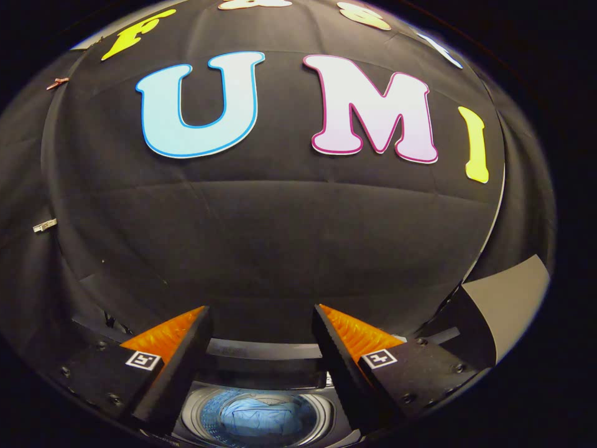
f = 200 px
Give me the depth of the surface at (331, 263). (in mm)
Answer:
527 millimetres
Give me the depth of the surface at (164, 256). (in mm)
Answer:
470 millimetres
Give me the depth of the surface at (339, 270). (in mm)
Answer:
541 millimetres
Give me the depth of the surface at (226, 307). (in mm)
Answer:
569 millimetres
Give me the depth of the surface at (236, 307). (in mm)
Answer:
572 millimetres
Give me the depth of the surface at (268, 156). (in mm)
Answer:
404 millimetres
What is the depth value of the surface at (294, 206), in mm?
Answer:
453 millimetres
